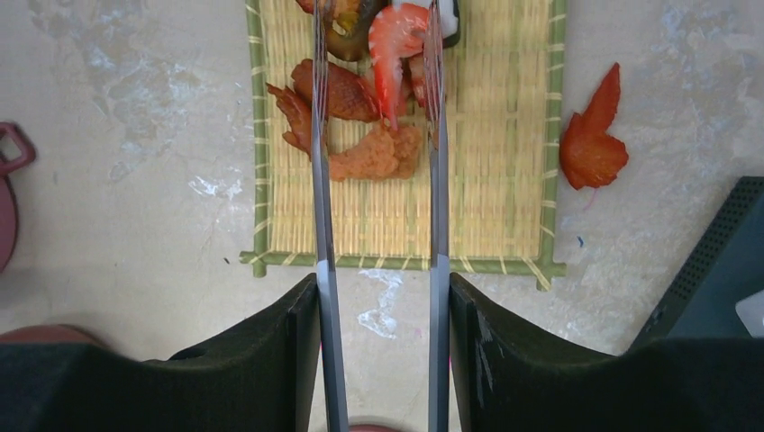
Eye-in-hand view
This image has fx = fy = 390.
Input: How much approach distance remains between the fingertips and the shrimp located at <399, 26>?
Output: 16.6 centimeters
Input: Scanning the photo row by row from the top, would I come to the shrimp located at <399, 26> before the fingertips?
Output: yes
